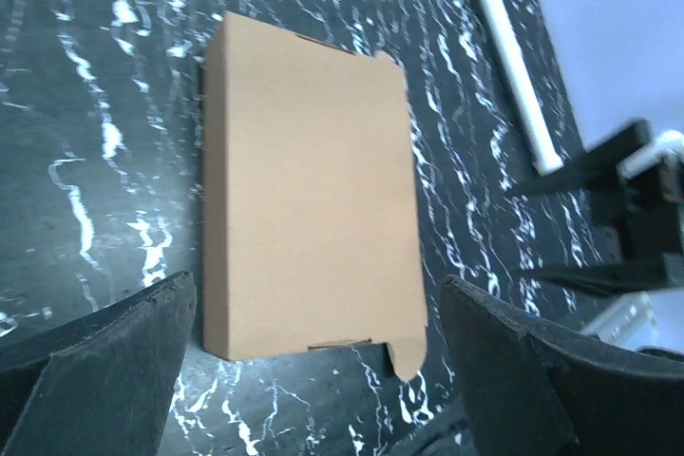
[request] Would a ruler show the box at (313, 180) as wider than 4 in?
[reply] yep
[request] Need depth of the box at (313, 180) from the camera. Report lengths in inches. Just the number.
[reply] 13.0
